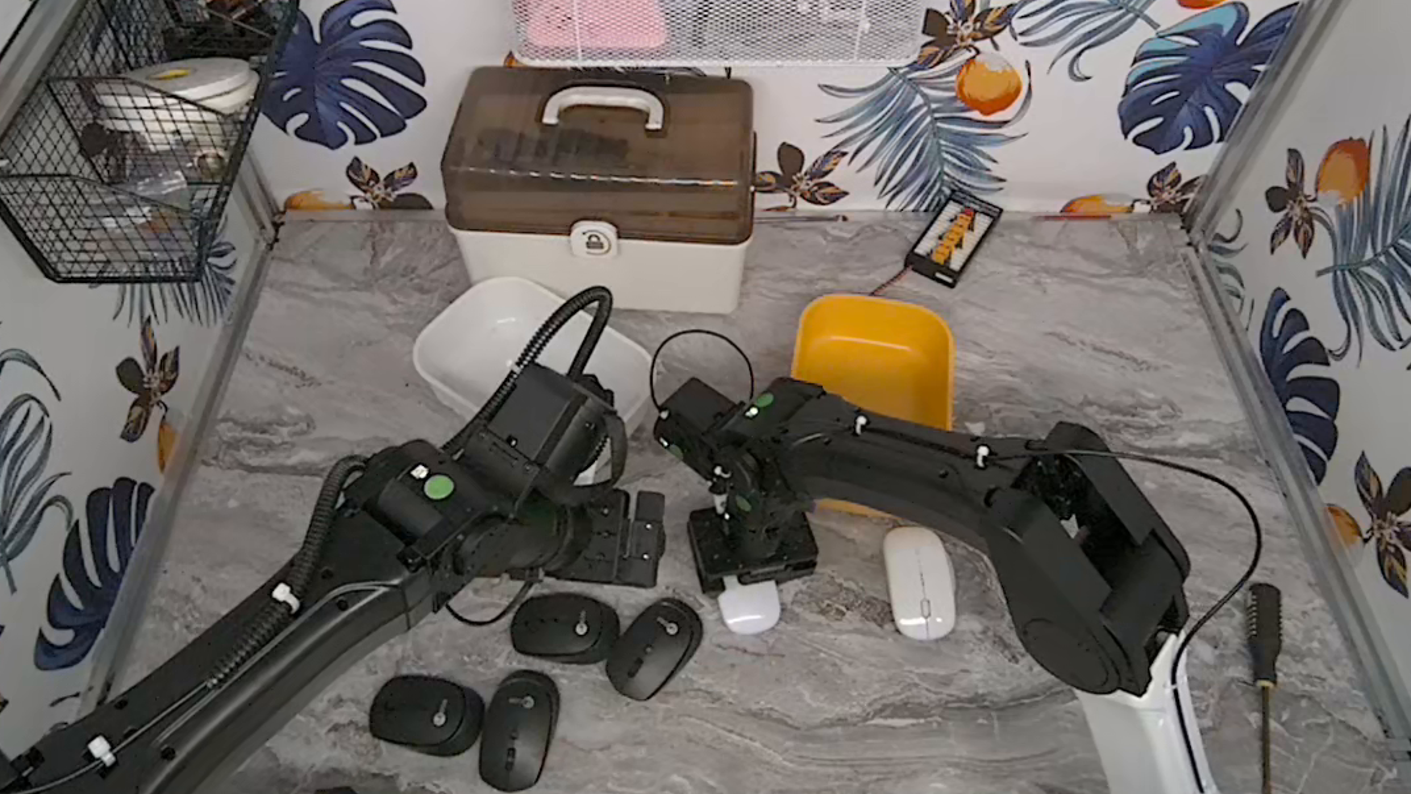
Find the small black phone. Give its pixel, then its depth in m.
(956, 235), 1.199 m
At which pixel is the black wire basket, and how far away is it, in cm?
(109, 146), 95.7 cm
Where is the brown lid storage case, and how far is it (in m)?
(602, 186), 0.984 m
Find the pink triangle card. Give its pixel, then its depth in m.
(603, 1), 0.885 m
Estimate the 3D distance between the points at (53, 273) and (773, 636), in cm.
68.5
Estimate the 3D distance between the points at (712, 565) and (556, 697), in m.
0.182
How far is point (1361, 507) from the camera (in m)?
0.982
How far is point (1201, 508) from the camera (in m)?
0.980
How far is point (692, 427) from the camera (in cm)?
77.6
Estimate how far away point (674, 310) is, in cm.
112.9
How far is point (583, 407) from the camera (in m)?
0.603
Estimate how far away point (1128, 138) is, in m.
1.178
